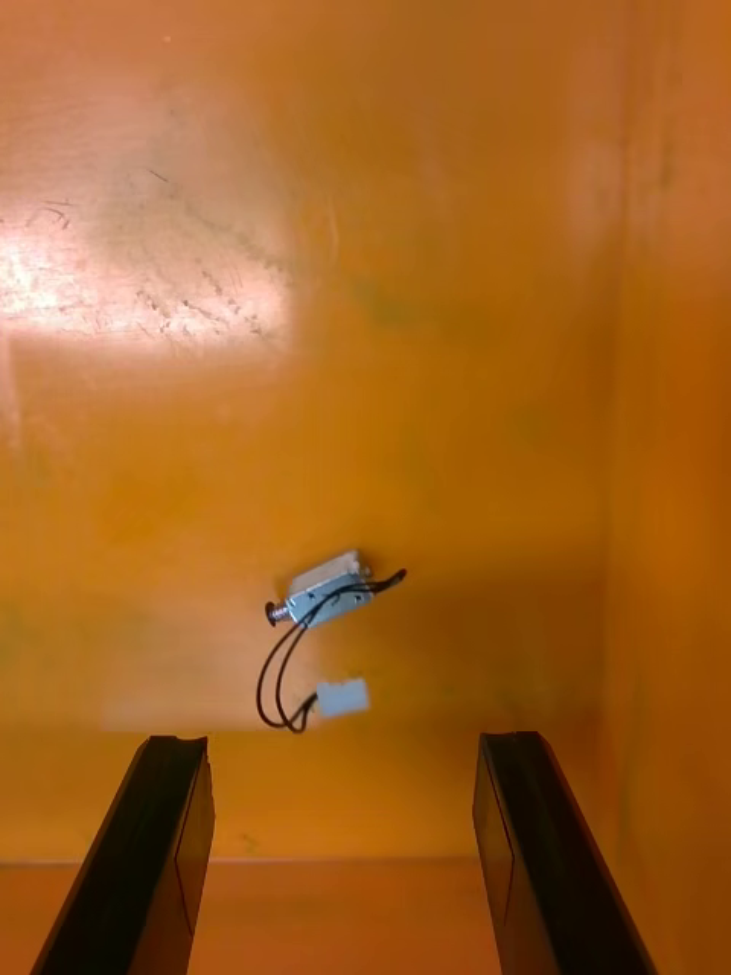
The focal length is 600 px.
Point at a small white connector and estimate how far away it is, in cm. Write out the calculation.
Pixel: (349, 695)
Opposite edges: (317, 701), (367, 695)
Apparent span = sqrt((367 - 317)**2 + (701 - 695)**2) = 50 px
True span ~ 1.5 cm
Distance = focal length * true span / apparent span = 600 * 1.5 / 50 = 18.0 cm
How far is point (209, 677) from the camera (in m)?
0.17
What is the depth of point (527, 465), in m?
0.15
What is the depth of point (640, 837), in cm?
15.2
